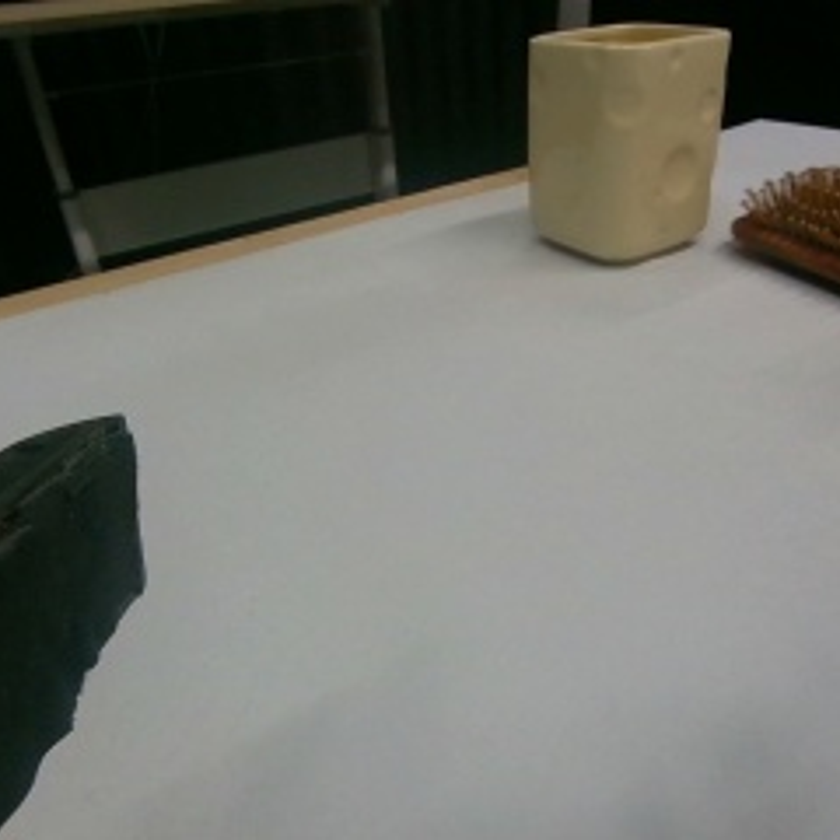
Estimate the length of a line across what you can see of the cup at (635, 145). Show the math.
Actual span ≈ 9.8 cm
Opposite edges: (530, 145), (715, 145)
Span in pixels = 715 - 530 = 185 px
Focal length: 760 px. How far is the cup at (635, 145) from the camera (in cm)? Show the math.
Depth = focal length · actual span / span in pixels = 760 · 9.8 / 185 = 40.3 cm
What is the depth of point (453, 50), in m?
2.152
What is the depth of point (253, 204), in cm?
183.7
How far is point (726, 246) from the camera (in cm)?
43.3
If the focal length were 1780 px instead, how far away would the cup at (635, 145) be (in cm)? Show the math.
Depth = focal length · actual span / span in pixels = 1780 · 9.8 / 185 = 94.3 cm
